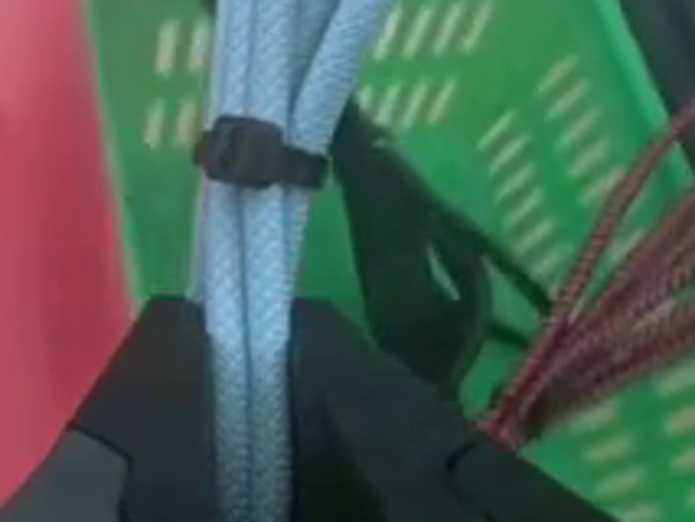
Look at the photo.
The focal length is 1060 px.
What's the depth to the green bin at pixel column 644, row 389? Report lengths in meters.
0.229 m
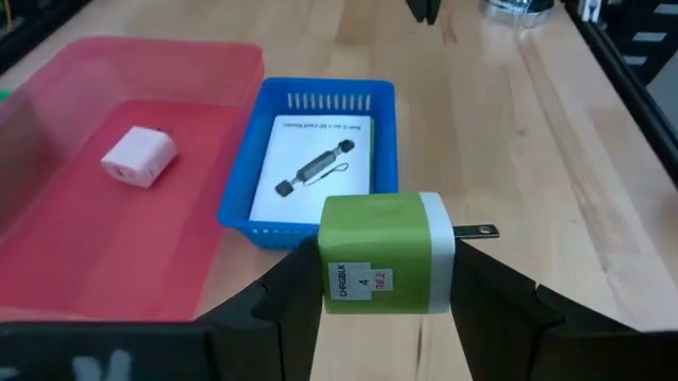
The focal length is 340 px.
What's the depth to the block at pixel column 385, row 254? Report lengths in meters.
0.095 m
